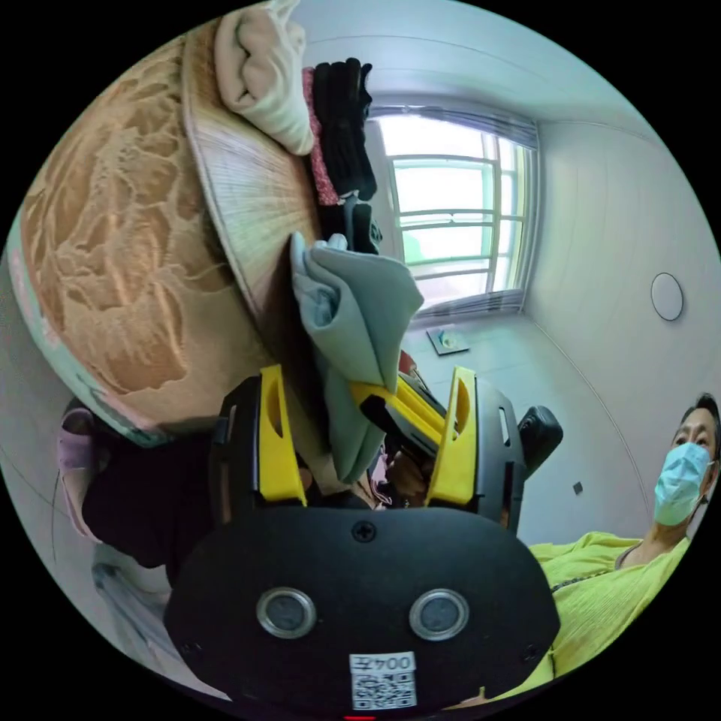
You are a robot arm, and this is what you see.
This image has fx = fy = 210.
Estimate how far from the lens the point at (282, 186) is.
approximately 28 centimeters
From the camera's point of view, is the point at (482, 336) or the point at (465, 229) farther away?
the point at (482, 336)
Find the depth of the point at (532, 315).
approximately 285 centimeters
